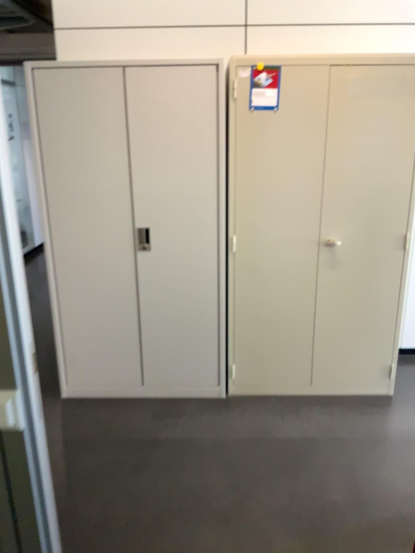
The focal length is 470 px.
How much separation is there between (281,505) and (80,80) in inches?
86.9

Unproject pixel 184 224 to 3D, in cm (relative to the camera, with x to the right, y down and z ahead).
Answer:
(-13, -25, 255)

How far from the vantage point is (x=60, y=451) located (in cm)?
231

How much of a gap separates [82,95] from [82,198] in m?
0.53

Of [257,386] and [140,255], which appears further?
[257,386]

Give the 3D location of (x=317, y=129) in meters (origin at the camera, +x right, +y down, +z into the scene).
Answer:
(0.58, -0.73, 2.41)

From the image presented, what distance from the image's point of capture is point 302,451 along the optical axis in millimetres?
2326

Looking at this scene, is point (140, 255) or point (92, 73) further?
point (140, 255)

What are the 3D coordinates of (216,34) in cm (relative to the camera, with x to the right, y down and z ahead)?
(6, -140, 276)

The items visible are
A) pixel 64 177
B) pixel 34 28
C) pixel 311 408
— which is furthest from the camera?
pixel 34 28

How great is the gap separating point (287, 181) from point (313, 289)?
64 centimetres

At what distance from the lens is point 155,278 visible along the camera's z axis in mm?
2643

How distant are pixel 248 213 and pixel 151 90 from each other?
81 cm

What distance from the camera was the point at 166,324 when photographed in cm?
272

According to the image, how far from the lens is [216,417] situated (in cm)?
263

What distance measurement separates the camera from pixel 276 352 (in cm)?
280

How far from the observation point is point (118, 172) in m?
2.48

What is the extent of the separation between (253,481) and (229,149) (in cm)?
164

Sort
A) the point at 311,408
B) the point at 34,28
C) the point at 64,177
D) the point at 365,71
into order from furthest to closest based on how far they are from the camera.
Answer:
1. the point at 34,28
2. the point at 311,408
3. the point at 64,177
4. the point at 365,71

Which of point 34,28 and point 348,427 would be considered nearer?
point 348,427

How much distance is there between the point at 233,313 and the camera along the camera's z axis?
8.94ft

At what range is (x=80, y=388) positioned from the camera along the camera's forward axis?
2867mm

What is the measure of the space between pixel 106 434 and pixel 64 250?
1023 mm
